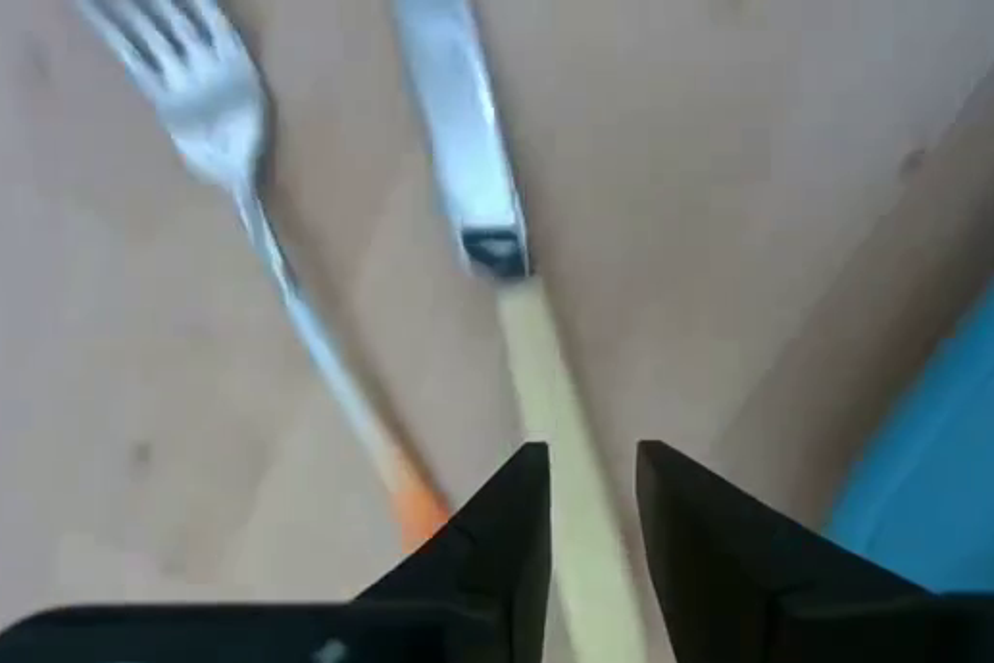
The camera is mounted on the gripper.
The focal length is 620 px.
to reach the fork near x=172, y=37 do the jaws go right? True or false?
false

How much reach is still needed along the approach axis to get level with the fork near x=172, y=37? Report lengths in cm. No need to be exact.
5

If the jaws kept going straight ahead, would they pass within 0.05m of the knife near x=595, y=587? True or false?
false

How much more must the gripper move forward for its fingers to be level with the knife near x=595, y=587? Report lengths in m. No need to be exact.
0.04

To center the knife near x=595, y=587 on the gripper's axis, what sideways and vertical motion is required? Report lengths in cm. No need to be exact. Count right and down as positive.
(1, 6)

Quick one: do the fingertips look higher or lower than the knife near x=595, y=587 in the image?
higher

